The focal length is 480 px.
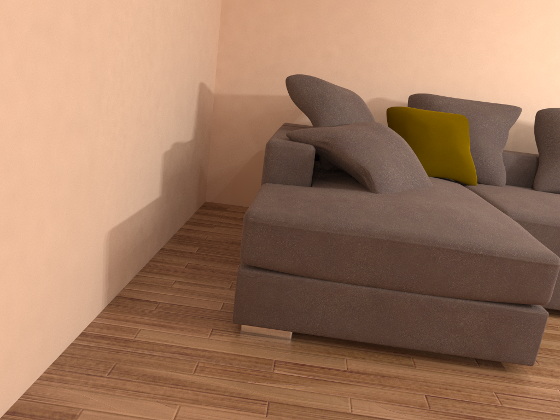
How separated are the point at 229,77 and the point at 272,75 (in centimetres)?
34

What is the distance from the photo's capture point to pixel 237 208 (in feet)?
13.2

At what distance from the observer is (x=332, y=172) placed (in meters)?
2.93

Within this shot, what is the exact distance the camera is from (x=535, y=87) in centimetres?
369

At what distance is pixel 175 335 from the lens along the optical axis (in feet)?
6.58

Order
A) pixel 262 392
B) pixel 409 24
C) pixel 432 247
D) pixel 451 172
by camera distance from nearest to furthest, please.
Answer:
1. pixel 262 392
2. pixel 432 247
3. pixel 451 172
4. pixel 409 24

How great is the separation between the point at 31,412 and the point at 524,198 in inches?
103

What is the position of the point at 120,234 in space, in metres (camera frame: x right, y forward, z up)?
(-0.73, 2.22, -0.11)

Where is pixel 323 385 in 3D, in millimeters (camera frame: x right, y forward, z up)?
(160, 1789, -649)

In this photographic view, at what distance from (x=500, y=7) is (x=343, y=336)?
2875 millimetres

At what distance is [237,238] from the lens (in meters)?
3.27

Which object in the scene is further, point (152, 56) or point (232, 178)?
point (232, 178)

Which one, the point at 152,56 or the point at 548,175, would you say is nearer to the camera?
the point at 152,56

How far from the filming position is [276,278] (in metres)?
1.98

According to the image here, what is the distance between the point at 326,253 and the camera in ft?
6.34

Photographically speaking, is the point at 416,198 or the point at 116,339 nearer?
the point at 116,339

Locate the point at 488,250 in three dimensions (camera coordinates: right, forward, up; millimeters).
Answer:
(812, 1889, -159)

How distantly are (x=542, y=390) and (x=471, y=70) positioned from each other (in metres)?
2.53

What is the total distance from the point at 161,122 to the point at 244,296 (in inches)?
44.9

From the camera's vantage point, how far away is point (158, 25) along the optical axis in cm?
236

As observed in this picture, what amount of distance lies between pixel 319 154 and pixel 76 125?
134cm

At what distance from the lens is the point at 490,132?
10.8 feet

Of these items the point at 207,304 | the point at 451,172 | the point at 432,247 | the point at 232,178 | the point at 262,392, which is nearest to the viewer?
the point at 262,392
